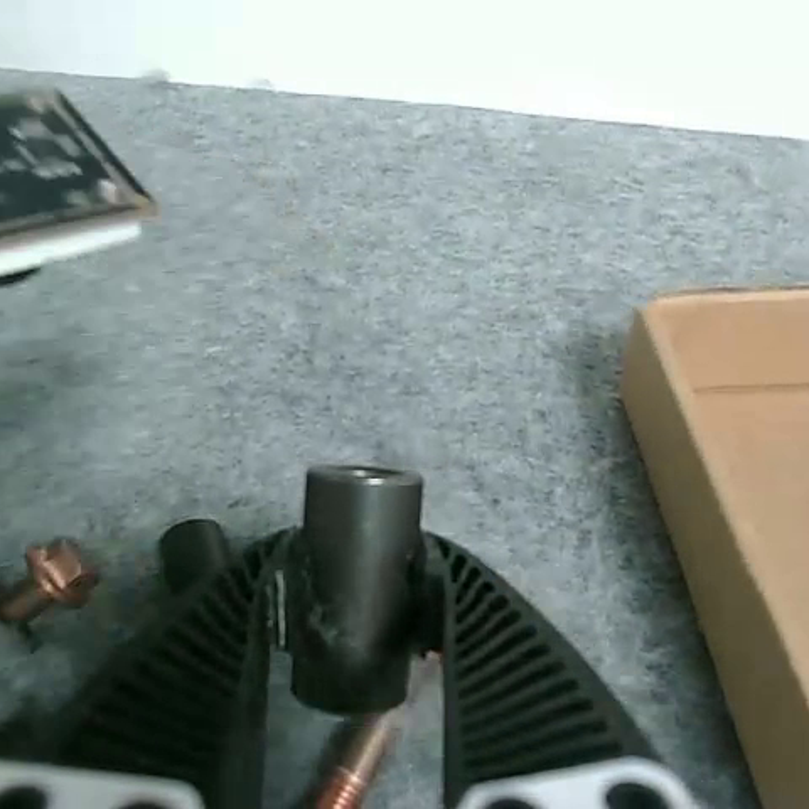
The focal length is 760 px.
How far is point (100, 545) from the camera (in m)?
0.220
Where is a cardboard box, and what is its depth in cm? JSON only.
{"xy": [754, 391], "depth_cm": 25.9}
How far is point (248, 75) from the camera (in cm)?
41.7
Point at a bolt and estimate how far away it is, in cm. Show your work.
Location: (61, 580)
Edges: (34, 547), (51, 605)
Size in the image = √((51 − 34)² + (605 − 547)²) = 60 px
Real size ≈ 1.5 cm
Distance from the camera = focal length × real size ÷ size in the image = 760 × 1.5 ÷ 60 = 19.0 cm
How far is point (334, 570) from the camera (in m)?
0.115
